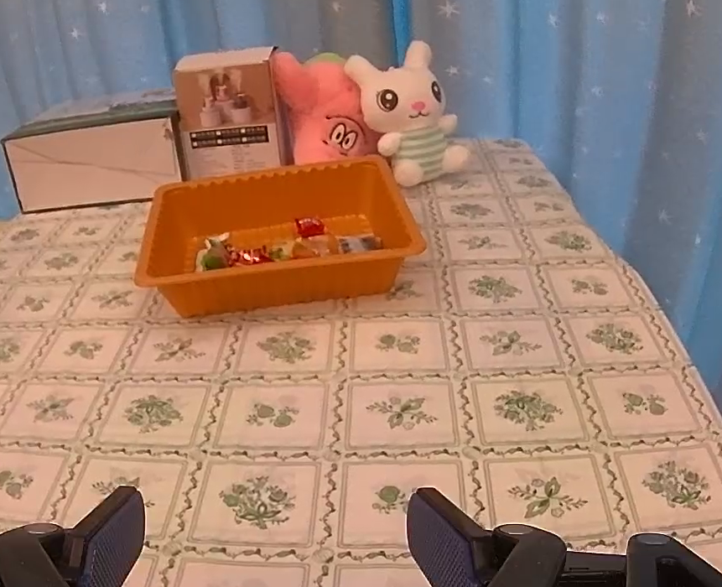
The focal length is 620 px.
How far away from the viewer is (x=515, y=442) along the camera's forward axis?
0.452 meters

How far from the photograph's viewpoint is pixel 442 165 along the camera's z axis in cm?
84.2

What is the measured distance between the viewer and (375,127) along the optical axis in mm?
821

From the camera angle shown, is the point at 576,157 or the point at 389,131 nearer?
the point at 389,131

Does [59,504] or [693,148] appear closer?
[59,504]

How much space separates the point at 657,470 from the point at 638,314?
0.206m

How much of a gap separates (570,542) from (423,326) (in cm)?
25.9

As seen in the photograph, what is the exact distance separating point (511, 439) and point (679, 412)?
0.151 meters

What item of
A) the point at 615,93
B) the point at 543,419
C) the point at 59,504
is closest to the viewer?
the point at 59,504

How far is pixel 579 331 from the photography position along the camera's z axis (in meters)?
0.566

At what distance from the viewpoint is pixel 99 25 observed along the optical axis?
42.58 inches

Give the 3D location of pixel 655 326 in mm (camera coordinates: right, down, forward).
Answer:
(288, 27, 564)

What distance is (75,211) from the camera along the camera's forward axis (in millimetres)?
853

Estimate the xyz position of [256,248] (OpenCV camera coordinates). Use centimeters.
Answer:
(-11.4, -5.0, 68.2)

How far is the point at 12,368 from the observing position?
54.9 cm

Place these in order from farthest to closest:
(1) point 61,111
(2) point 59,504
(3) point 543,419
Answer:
(1) point 61,111
(3) point 543,419
(2) point 59,504

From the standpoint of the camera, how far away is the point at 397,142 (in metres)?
0.816

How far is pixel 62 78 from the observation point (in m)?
1.177

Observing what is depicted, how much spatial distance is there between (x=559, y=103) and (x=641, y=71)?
0.527ft

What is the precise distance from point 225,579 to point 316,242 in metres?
0.412

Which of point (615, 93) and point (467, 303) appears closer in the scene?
point (467, 303)

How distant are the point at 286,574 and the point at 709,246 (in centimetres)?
99.2

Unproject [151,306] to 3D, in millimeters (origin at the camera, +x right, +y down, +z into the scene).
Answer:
(-219, 12, 632)
